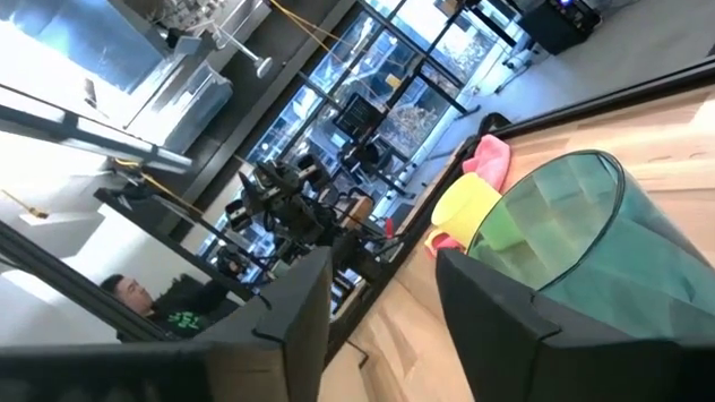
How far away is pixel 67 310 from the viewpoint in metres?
3.317

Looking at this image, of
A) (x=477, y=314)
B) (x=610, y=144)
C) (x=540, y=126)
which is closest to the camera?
(x=477, y=314)

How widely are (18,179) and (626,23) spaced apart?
4.793 meters

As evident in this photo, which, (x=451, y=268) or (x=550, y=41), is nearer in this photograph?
(x=451, y=268)

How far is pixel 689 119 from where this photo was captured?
1.159 ft

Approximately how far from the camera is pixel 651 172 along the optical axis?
35.3cm

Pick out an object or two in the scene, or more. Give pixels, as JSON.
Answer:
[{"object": "tumbler", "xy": [553, 233]}]

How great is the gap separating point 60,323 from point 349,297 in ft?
12.170

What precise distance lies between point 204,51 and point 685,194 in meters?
4.148

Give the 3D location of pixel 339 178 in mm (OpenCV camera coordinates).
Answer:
(-219, -283, 4629)

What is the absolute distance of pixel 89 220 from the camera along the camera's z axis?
388.1 cm

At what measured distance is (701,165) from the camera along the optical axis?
0.310m

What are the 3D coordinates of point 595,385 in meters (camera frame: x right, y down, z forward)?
(0.032, 0.025, 0.049)

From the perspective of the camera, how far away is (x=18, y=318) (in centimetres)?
325.4

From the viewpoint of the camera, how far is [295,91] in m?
4.470

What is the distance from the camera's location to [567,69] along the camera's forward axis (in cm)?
298.8

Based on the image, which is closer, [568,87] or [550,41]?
[568,87]

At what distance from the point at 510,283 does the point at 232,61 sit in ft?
15.959
